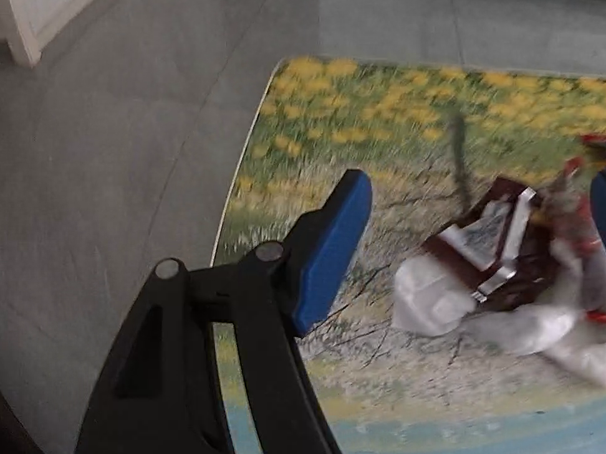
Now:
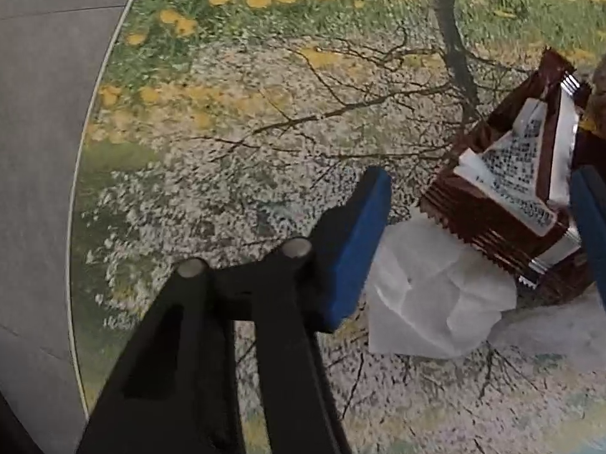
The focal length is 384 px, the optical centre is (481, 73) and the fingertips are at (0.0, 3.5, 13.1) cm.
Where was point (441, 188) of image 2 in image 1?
[433, 240]
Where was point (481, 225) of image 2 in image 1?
[454, 261]
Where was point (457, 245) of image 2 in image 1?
[444, 270]
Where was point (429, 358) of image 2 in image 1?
[424, 335]
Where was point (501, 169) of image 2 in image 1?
[476, 239]
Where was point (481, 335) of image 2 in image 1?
[453, 323]
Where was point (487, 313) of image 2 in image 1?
[457, 310]
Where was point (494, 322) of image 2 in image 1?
[461, 317]
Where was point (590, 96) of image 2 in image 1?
[543, 201]
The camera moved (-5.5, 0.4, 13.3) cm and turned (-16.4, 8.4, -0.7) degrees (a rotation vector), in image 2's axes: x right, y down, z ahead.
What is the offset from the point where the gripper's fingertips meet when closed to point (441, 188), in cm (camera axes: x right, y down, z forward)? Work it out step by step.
Match in image 1: (433, 240)
Lens distortion: too large to triangulate
Depth ≈ 11.2 cm
Right of the camera = (x − centre x) × depth / focal length = (441 − 481) × 11.2 / 384 = -1.2 cm
Down from the camera = (y − centre y) × depth / focal length = (188 − 73) × 11.2 / 384 = 3.4 cm
Offset = (right, down, depth) − fingertips = (-1.2, 3.4, 11.2) − (0.0, 3.5, 13.1) = (-1.2, -0.1, -1.9) cm
Between the fingers? yes
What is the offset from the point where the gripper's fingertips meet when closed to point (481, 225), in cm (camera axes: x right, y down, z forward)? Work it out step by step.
Match in image 1: (454, 261)
Lens distortion: too large to triangulate
Depth ≈ 11.2 cm
Right of the camera ≈ 0.0 cm
Down from the camera ≈ 4.7 cm
Offset = (right, down, depth) − fingertips = (0.0, 4.7, 11.2) − (0.0, 3.5, 13.1) = (0.0, 1.2, -1.9) cm
Between the fingers? yes
